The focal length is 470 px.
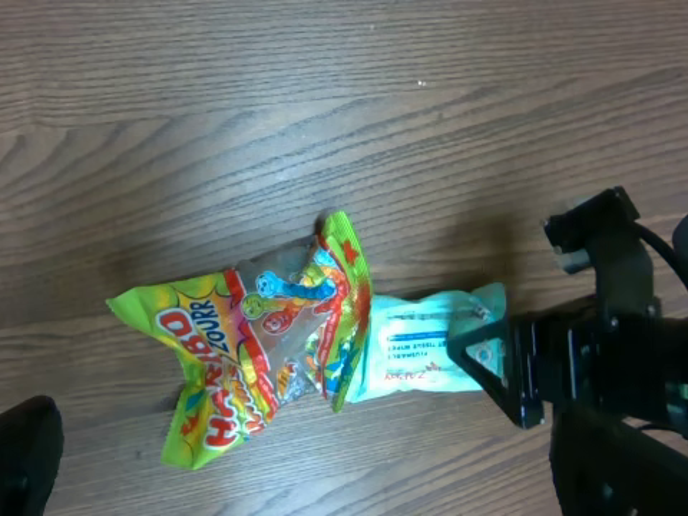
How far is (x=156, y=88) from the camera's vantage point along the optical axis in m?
0.29

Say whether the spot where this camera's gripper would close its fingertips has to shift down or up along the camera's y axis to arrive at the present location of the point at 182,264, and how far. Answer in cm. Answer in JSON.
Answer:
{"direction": "up", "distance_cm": 2.9}

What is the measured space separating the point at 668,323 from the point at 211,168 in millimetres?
279

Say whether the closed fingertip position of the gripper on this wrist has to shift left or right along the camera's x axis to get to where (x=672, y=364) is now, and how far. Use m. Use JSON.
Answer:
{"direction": "right", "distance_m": 0.167}

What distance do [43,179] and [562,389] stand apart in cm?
33.6

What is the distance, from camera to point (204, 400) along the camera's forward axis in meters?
0.29

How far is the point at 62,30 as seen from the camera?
275 millimetres

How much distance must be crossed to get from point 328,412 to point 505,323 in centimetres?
15.1

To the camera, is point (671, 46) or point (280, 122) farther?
point (671, 46)

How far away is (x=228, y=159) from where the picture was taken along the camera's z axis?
1.029ft

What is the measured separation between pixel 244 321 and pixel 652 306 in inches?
9.29

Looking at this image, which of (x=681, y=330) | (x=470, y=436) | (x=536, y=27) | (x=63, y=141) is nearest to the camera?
(x=681, y=330)

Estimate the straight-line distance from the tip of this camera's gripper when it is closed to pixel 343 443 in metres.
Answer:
0.29

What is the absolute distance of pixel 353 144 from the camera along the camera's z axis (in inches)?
13.28

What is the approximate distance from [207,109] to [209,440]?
8.58 inches

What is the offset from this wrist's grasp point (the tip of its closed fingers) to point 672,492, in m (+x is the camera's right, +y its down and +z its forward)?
(0.053, -0.004, -0.030)

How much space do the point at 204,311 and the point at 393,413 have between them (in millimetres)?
182

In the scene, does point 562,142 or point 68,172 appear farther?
point 562,142

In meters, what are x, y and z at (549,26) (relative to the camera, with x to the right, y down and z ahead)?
(0.156, -0.177, 0.370)

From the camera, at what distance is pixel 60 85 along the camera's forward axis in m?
0.28

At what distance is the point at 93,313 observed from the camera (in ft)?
0.99

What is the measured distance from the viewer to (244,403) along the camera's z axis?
286 millimetres

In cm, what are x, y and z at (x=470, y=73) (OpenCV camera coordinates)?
(9.3, -13.7, 35.6)

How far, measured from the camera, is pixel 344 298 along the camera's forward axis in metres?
0.32

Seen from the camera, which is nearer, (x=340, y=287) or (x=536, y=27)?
(x=340, y=287)

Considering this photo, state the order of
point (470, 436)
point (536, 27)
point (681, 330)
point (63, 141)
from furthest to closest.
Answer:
point (470, 436)
point (536, 27)
point (63, 141)
point (681, 330)

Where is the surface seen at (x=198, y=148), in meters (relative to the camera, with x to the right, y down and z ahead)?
(-0.099, -0.074, 0.307)
